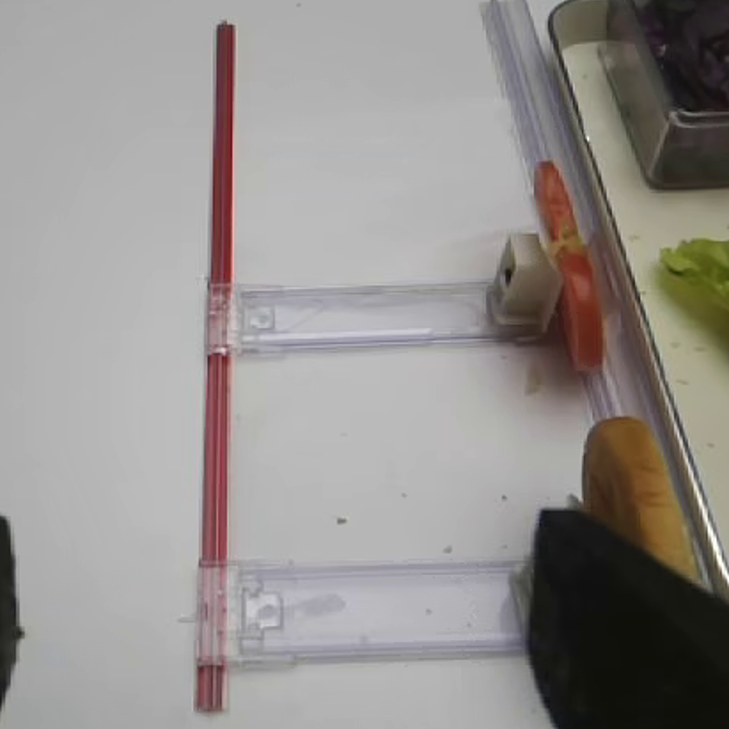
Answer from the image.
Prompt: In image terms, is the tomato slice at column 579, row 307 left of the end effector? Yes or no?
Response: No.

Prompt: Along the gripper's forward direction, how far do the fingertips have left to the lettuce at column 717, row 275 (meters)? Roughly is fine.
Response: 0.27 meters.

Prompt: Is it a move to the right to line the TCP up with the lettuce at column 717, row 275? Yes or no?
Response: Yes.

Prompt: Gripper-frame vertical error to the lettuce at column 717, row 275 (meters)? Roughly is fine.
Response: Down: 0.03 meters.

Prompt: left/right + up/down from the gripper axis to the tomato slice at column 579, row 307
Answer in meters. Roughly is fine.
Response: Right: 0.12 meters and down: 0.03 meters.

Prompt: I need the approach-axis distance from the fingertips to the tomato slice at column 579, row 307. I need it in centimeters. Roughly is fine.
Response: 22 centimeters.

